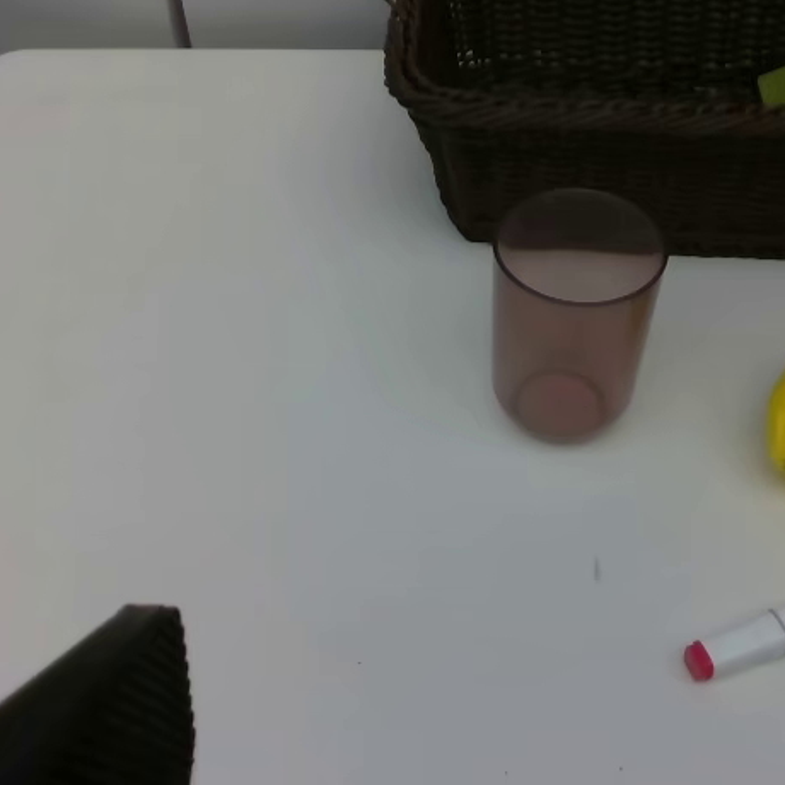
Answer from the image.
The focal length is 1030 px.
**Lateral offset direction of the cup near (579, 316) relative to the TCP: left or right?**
right

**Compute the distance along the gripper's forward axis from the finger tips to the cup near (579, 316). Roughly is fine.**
~258 mm

